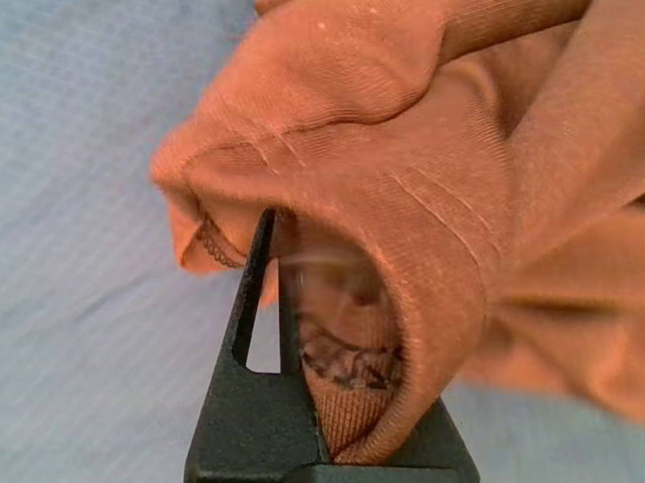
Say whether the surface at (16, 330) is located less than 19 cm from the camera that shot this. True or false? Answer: false
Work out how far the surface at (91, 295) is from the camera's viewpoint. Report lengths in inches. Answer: 10.0
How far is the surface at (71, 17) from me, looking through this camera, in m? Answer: 0.243
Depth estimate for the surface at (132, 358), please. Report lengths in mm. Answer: 258
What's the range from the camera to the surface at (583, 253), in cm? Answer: 22.3
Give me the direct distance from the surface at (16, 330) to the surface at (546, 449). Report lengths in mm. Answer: 280
